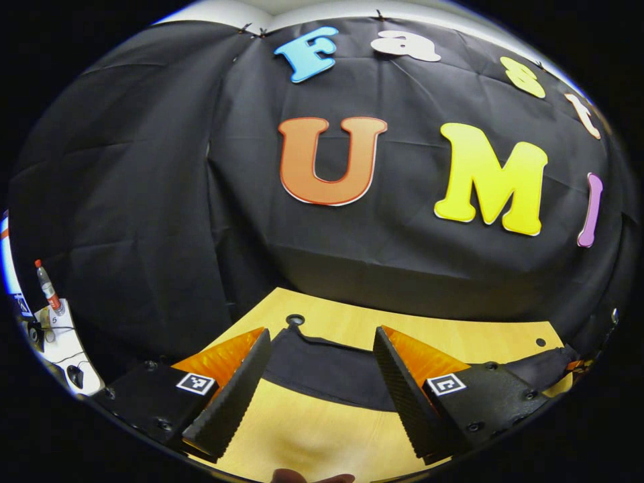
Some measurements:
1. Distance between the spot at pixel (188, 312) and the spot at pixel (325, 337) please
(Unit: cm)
54.8
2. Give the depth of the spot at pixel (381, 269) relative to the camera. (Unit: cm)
54.8
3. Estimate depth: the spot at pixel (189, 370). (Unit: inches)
2.9
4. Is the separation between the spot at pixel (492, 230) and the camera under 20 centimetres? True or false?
false
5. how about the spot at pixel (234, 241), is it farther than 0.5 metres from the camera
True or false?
true
